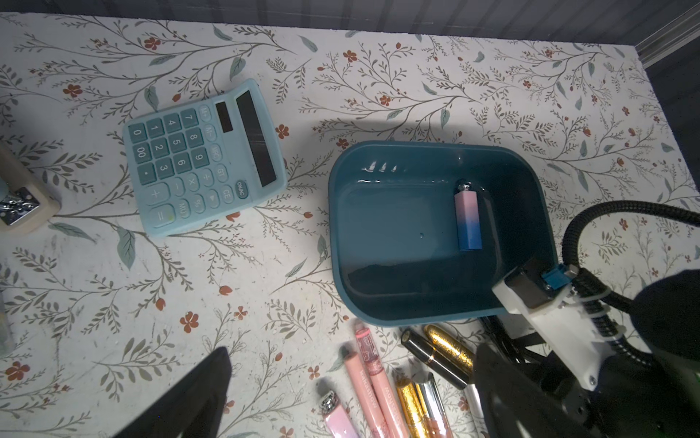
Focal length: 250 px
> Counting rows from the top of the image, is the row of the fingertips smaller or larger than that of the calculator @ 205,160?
The row number is larger for the fingertips.
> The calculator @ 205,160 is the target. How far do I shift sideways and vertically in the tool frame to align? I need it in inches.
Go 5.7 inches left and 1.0 inches up.
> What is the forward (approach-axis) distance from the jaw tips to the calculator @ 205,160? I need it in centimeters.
18.3 centimeters forward.
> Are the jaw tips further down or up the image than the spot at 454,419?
In the image, the jaw tips appear further up.
